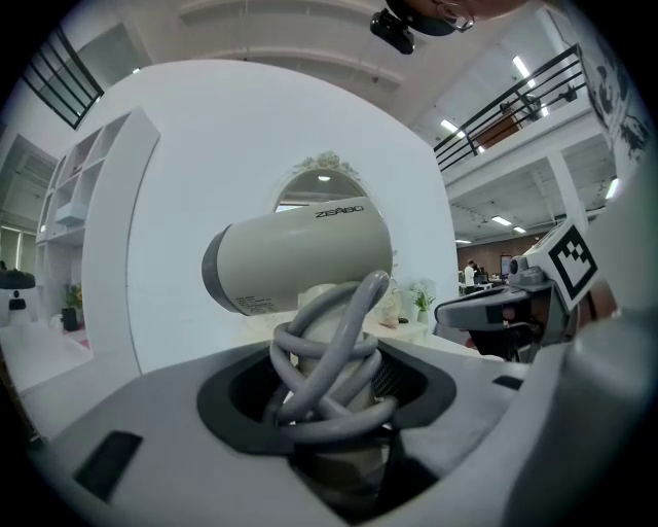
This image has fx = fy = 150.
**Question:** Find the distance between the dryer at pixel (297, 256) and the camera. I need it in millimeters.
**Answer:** 95 mm from the camera.

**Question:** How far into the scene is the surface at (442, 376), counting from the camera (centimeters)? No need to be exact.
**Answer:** Looks like 5 cm.

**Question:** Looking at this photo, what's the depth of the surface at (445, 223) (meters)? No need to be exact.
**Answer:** 0.90 m, roughly.

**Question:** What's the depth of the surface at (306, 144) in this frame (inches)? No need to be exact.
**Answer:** 25 in or so.

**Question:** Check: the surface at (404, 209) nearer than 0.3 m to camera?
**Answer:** No

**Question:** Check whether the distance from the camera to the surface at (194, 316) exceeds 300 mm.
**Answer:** Yes

